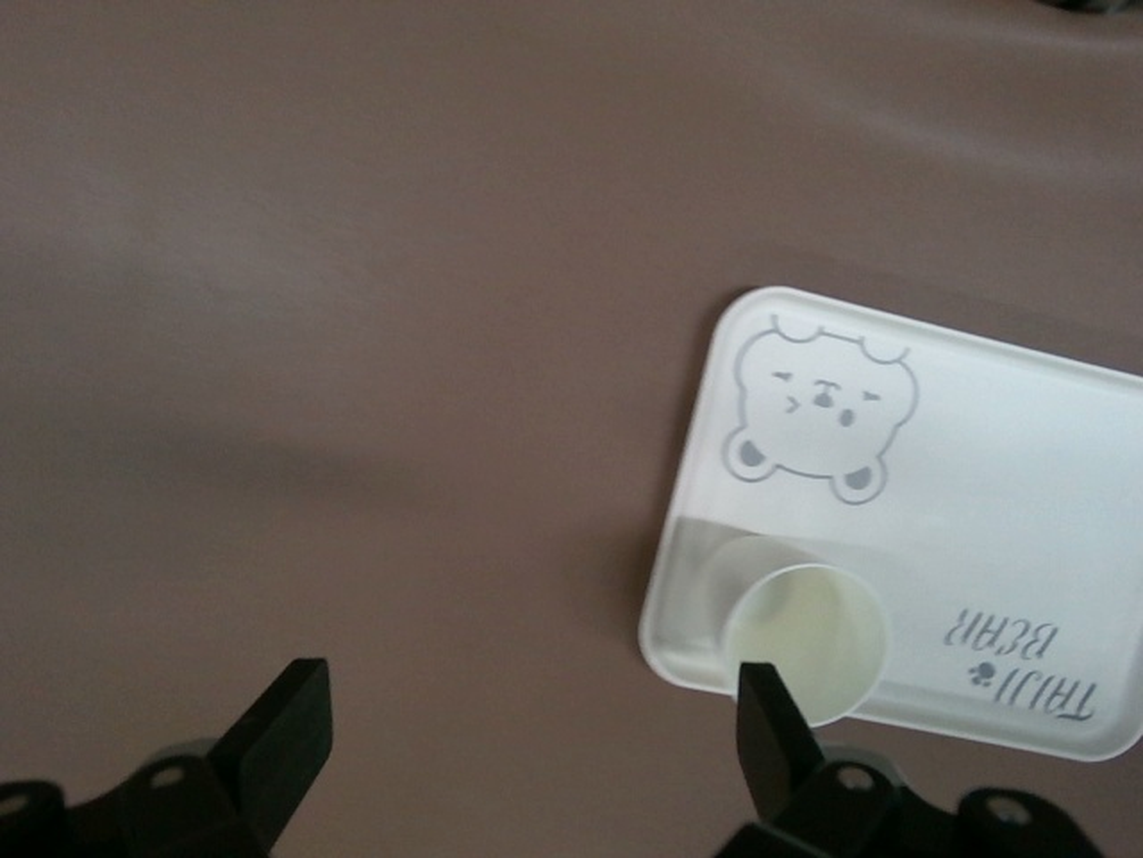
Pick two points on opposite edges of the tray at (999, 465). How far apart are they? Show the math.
Physical size ≈ 22.1 cm
Edge pixels: (879, 720), (976, 337)
Size in the image = √((976 - 879)² + (720 - 337)²) = 395 px
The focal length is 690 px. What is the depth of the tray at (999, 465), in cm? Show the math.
Distance from the camera = focal length × physical size / size in the image = 690 × 22.1 / 395 = 38.6 cm
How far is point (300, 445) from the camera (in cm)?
35.8
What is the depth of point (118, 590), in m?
0.362
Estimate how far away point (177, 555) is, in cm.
36.2
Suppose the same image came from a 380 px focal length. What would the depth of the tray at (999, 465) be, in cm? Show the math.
Distance from the camera = focal length × physical size / size in the image = 380 × 22.1 / 395 = 21.3 cm
